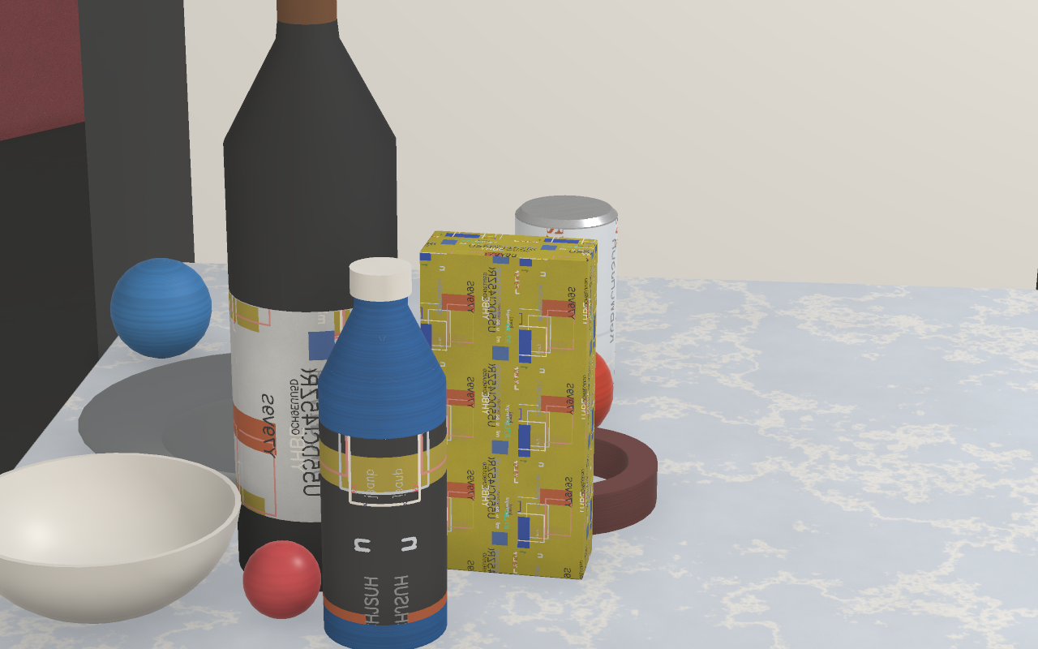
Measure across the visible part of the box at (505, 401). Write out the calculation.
True size ~ 18.2 cm
Edges: (502, 573), (509, 235)
Apparent size = sqrt((509 - 502)**2 + (573 - 235)**2) = 338 px
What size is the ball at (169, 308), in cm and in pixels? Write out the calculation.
True size ~ 6.6 cm
Edges: (110, 308), (211, 308)
Apparent size = 211 - 110 = 101 px
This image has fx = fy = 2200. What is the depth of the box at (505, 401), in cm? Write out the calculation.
Depth = focal length * true size / apparent size = 2200 * 18.2 / 338 = 118.5 cm
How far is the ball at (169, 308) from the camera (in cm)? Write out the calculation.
Depth = focal length * true size / apparent size = 2200 * 6.6 / 101 = 143.8 cm
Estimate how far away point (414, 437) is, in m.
1.06
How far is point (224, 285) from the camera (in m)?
1.65
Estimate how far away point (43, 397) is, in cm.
374.2
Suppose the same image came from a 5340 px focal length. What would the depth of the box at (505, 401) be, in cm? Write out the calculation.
Depth = focal length * true size / apparent size = 5340 * 18.2 / 338 = 287.5 cm
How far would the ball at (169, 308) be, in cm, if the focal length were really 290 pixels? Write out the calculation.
Depth = focal length * true size / apparent size = 290 * 6.6 / 101 = 19.0 cm
